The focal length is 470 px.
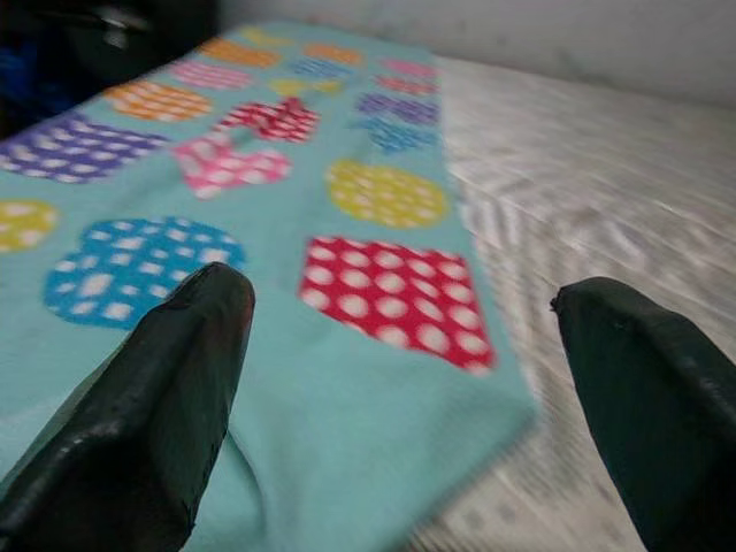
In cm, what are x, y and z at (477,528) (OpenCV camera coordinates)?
(5.1, 12.2, 21.9)

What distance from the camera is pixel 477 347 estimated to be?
320 millimetres

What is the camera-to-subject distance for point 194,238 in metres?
0.371

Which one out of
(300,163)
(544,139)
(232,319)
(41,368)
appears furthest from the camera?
(544,139)

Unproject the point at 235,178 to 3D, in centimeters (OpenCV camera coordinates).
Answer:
(-13.7, -9.2, 47.2)

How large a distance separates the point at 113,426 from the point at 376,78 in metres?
0.971

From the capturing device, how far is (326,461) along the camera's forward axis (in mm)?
211

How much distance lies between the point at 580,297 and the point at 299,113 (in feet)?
2.116

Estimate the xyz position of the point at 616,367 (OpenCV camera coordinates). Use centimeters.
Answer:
(4.2, 1.7, 7.9)

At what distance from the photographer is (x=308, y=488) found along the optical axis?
0.199 m

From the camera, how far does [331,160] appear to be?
54.8cm

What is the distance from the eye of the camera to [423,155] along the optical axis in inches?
24.31

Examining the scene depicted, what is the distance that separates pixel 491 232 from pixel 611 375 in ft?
1.343

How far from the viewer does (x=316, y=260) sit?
375mm

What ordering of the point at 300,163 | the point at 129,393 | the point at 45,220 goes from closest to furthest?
the point at 129,393, the point at 45,220, the point at 300,163

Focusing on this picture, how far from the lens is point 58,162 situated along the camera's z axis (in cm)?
44.2

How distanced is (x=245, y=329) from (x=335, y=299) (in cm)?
24.3

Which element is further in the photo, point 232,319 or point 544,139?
point 544,139

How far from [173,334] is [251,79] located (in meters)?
0.816

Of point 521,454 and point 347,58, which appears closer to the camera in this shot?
point 521,454

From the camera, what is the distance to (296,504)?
194mm

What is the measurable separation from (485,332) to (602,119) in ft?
2.805
